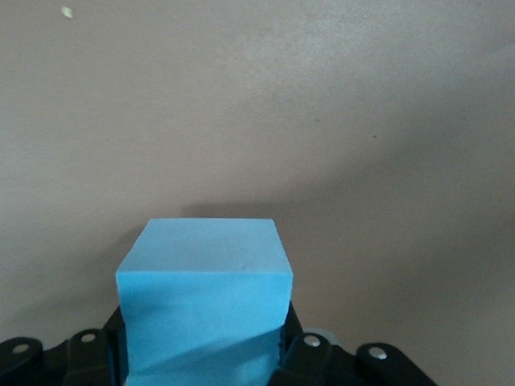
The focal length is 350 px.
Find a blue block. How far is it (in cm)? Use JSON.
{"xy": [205, 284], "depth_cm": 10.8}
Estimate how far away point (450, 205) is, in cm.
23.3
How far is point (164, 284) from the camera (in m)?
0.108
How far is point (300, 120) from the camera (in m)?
0.213
